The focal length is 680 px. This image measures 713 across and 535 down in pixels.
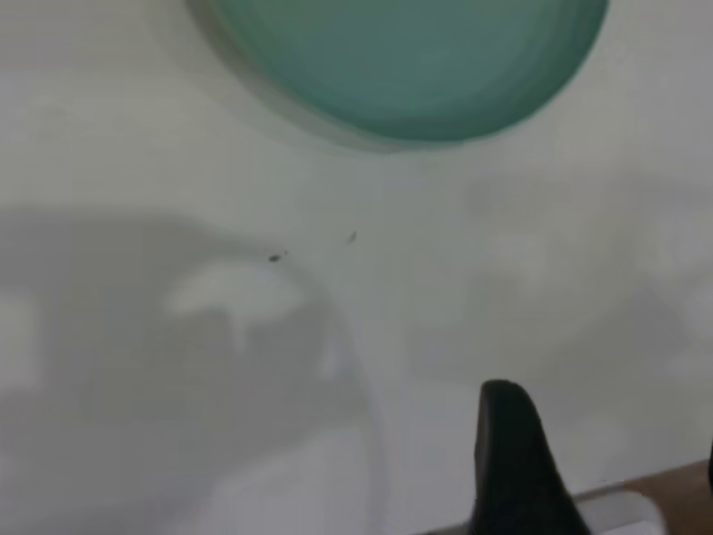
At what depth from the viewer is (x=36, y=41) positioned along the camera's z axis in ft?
0.856

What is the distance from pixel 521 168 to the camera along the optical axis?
1.096 ft

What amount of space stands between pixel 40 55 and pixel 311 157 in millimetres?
111

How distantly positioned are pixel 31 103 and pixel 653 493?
1.158 feet

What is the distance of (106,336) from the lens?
0.889 feet

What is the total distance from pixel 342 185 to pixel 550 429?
16.3 cm

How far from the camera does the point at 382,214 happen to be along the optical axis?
31.0 centimetres

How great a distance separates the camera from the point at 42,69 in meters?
0.262

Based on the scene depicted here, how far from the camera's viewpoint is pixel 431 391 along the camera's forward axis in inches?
12.65

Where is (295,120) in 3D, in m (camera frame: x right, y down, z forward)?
(-0.030, -0.067, 0.295)

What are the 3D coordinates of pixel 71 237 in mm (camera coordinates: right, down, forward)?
(-113, -15, 266)

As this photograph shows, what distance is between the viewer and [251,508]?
0.293 m

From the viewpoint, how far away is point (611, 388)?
35.7 cm

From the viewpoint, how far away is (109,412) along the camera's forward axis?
0.272 m

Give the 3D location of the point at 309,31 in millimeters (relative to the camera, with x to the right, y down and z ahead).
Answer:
(-24, -105, 295)

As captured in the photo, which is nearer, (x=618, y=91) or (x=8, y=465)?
(x=8, y=465)

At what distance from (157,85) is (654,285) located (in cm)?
26.5

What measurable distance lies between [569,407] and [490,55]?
179 millimetres

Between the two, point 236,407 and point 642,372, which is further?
point 642,372

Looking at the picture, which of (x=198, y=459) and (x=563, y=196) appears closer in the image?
(x=198, y=459)

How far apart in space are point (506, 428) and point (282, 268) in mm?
199
